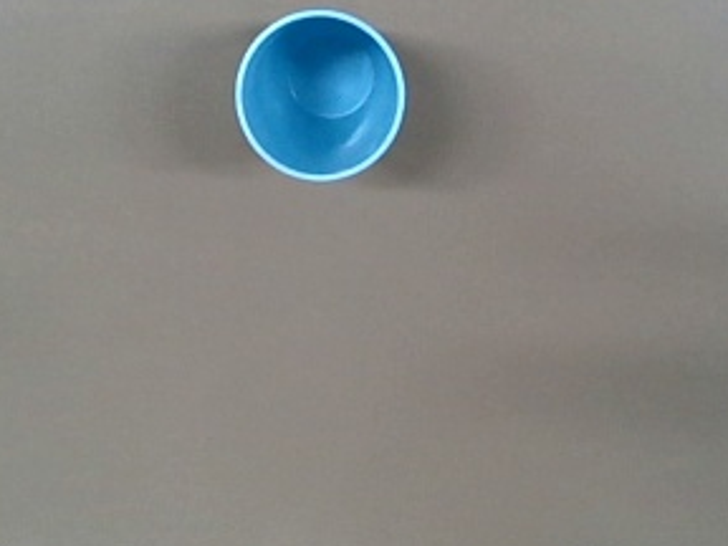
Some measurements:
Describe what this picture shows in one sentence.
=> An empty blue cup, seen from above, stands on a plain grey-brown surface.
What depth would a depth sensor at the camera report for the spot at (678, 456) in cm? Round it.
=> The z-distance from the camera to the spot at (678, 456) is 61 cm.
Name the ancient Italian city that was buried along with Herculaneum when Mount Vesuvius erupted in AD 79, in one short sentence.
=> The city was Pompeii.
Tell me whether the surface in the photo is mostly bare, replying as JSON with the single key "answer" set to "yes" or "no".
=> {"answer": "yes"}
Depth of the cup at pixel (324, 97) from the viewer in cm? Round it.
=> The scene depth at the cup at pixel (324, 97) is 55 cm.
Distance of the spot at (152, 264) from the lens in cm? Round it.
=> The camera is separated from the spot at (152, 264) by 58 cm.
What's the depth to the spot at (441, 51) in cm? Round it.
=> The spot at (441, 51) sits 54 cm from the camera.
